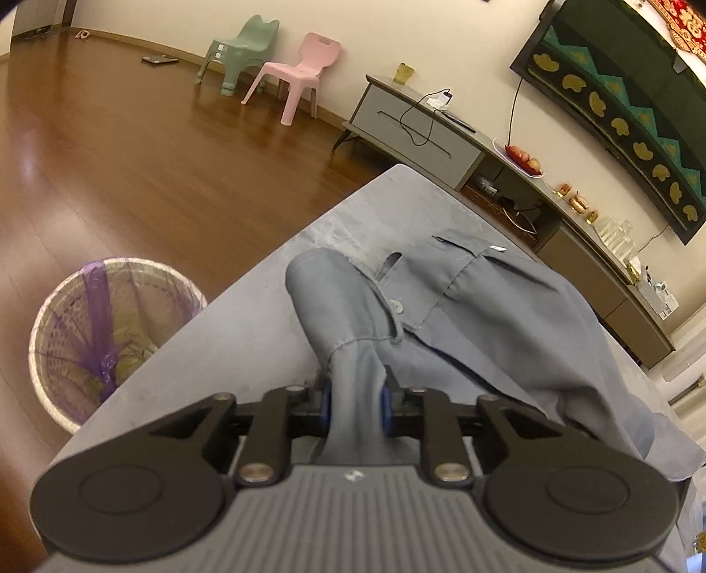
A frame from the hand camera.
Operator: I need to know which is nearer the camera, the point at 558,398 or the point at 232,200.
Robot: point at 558,398
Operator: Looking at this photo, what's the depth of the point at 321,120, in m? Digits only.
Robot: 1.73
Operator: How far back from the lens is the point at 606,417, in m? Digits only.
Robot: 0.21
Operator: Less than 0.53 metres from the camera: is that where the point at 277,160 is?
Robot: No.
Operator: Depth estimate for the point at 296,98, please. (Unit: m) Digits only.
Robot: 1.44
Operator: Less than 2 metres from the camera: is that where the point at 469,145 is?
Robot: Yes.
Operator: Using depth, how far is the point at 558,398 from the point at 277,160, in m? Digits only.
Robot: 1.32
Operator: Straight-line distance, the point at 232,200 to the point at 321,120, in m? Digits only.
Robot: 1.05
